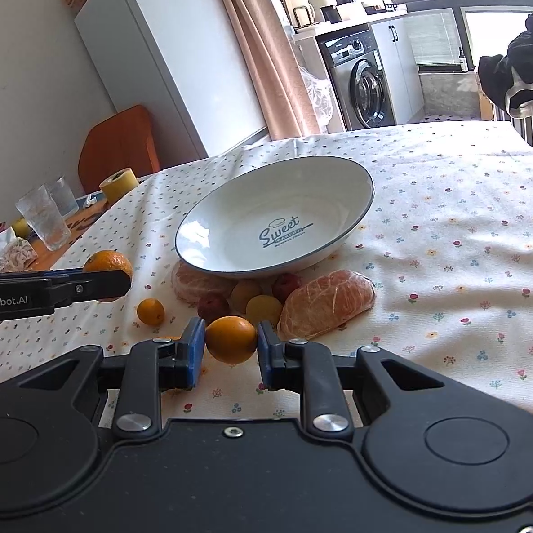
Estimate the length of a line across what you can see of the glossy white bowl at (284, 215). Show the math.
Physical span ≈ 19.4 cm
Edges: (180, 256), (372, 184)
Span in the image = √((372 − 180)² + (256 − 184)²) = 205 px
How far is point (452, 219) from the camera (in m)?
0.257
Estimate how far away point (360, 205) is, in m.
0.288
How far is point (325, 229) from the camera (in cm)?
31.8
